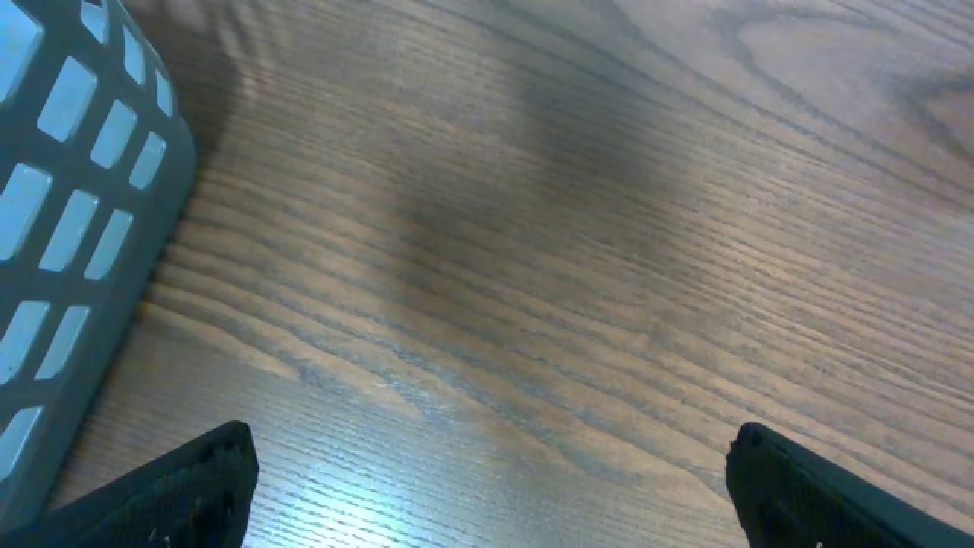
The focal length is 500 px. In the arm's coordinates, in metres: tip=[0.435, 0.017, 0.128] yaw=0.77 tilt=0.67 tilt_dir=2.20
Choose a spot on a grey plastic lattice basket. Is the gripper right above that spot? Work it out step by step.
Grey plastic lattice basket: at (96, 142)
Spot straight below the gripper: (456, 406)
Error right in the image ≈ -0.119 m
Error up in the image ≈ 0.085 m
Image right, in the arm's axes = (cos(yaw), sin(yaw)) = (cos(0.77), sin(0.77)) = (0.718, 0.696)
Image up, in the arm's axes = (-sin(yaw), cos(yaw)) = (-0.696, 0.718)
Move = error right × image right + error up × image up = -0.119 × (0.718, 0.696) + 0.085 × (-0.696, 0.718) = (-0.145, -0.022) m
New position = tip + move = (0.435, 0.017) + (-0.145, -0.022) = (0.290, -0.005) m
Distance to move = √((-0.145)² + (-0.022)²) = 0.147 m
Lined up (within 0.02 m)? 0.147 ≥ 0.02, so no
